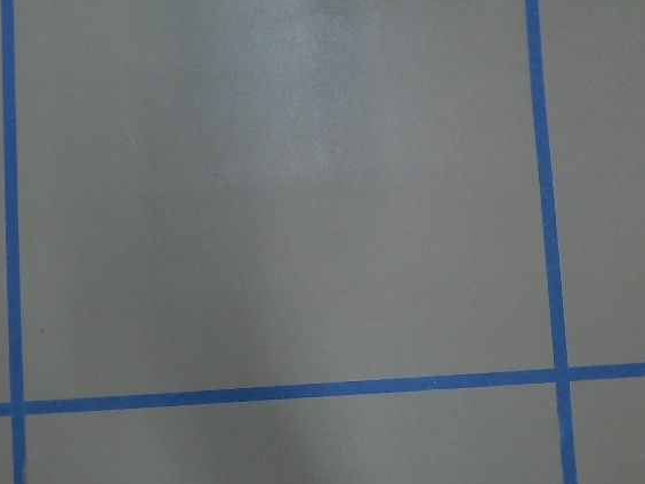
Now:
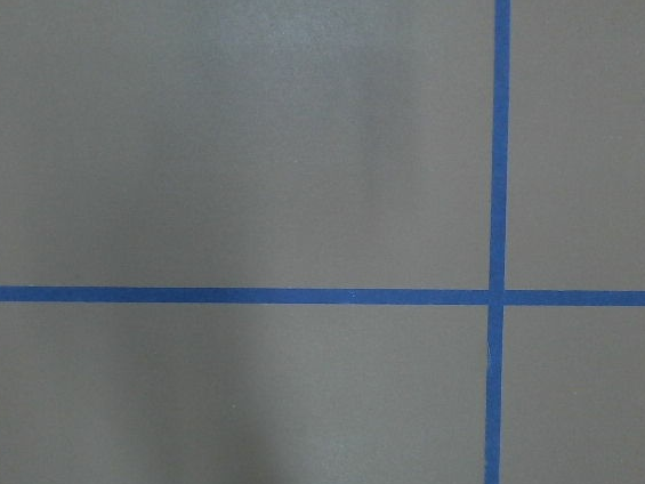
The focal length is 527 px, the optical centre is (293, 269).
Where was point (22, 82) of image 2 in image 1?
[137, 220]
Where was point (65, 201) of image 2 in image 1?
[178, 317]
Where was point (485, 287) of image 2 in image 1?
[550, 366]
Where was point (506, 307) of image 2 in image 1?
[572, 383]
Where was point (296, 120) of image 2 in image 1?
[371, 234]
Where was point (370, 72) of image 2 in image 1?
[431, 188]
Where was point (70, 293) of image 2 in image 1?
[186, 397]
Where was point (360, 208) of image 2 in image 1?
[433, 305]
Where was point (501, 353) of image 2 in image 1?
[571, 425]
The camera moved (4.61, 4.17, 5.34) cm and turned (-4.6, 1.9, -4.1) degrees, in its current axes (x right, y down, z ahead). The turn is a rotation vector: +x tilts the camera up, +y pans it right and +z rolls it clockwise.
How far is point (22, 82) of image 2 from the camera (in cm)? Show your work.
Same point in image 1: (137, 220)
Lens distortion: small
Without the rotation = (137, 220) rotated by (4.6, -1.9, 4.1) degrees = (121, 164)
Shift in x = 121 - 22 = 99 px
Pixels from centre = 121 - 293 = -172 px
Depth = (focal length * move right - pixels from centre * move ahead) / shift = (527 * 4.61 - (-172) * 5.34) / 99 = (2429.47 - (-918.48)) / 99 = 3347.95 / 99 = 33.8 cm
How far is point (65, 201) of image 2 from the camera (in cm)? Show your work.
Same point in image 1: (178, 317)
Lens distortion: small
Without the rotation = (178, 317) rotated by (4.6, -1.9, 4.1) degrees = (158, 266)
Shift in x = 158 - 65 = 93 px
Pixels from centre = 158 - 293 = -135 px
Depth = (focal length * move right - pixels from centre * move ahead) / shift = (527 * 4.61 - (-135) * 5.34) / 93 = (2429.47 - (-720.9)) / 93 = 3150.37 / 93 = 33.9 cm
